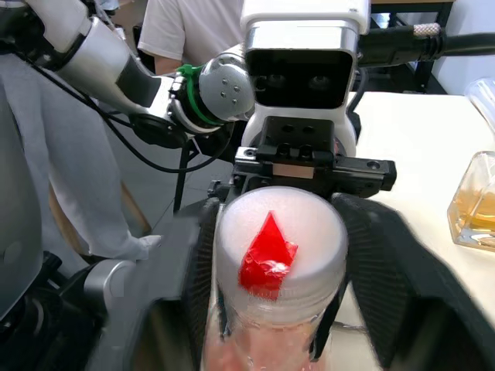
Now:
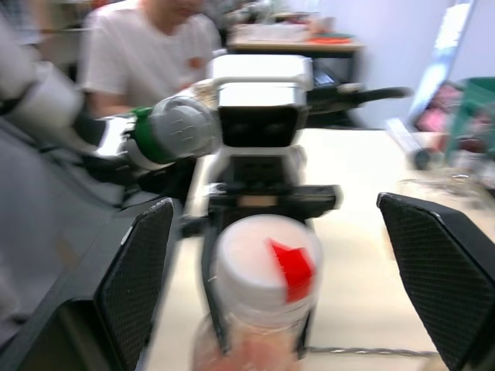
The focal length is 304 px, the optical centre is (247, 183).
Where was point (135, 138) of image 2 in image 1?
[180, 99]
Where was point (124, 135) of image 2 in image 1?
[170, 95]
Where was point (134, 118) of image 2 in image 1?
[179, 77]
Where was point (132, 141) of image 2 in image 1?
[177, 101]
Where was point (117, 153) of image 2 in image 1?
[162, 114]
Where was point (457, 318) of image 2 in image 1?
on the gripper
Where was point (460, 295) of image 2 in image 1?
on the gripper
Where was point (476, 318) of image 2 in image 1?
on the gripper
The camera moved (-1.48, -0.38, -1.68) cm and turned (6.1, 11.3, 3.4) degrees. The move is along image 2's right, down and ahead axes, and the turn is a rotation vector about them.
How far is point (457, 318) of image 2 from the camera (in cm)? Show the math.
Same point in image 1: it moves with the camera, so can't triangulate
Depth ≈ 6.6 cm
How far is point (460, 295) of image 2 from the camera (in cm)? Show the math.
Same point in image 1: it moves with the camera, so can't triangulate
Depth ≈ 6.5 cm
